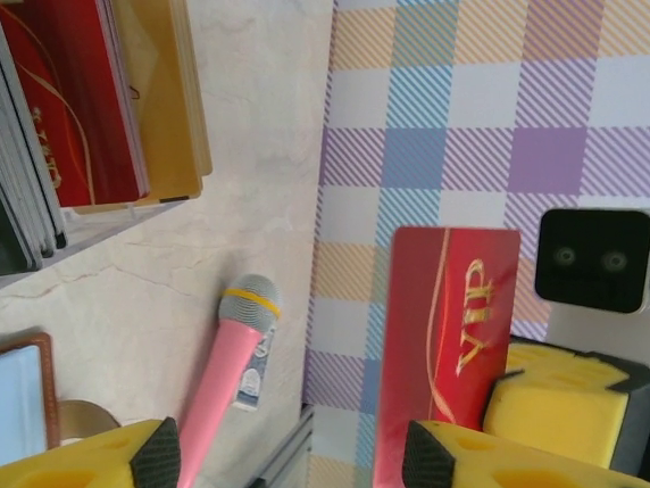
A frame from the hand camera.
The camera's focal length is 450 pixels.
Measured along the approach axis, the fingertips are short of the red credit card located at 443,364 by 0.7 in.
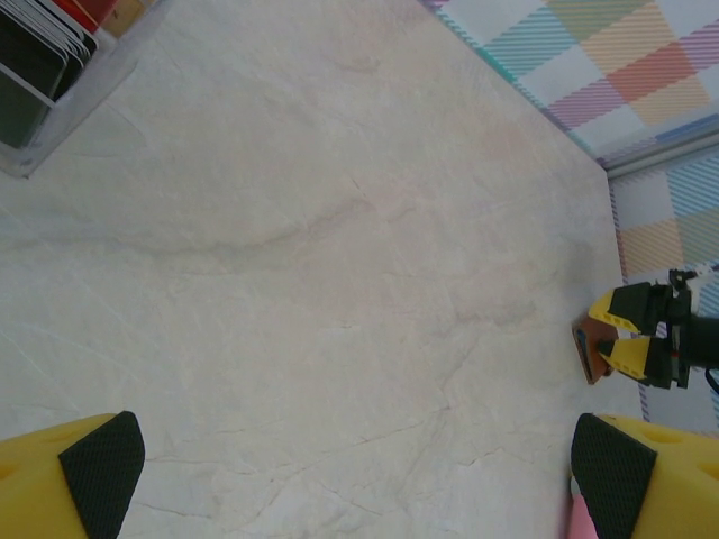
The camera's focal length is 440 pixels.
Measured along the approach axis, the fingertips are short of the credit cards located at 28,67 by 4.8 in.
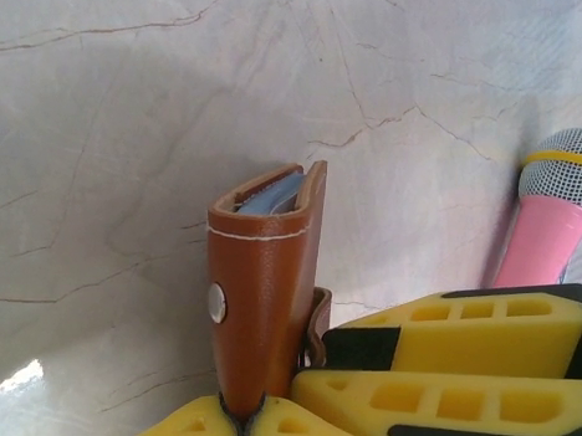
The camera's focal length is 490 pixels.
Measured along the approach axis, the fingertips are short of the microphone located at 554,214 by 7.0 in.
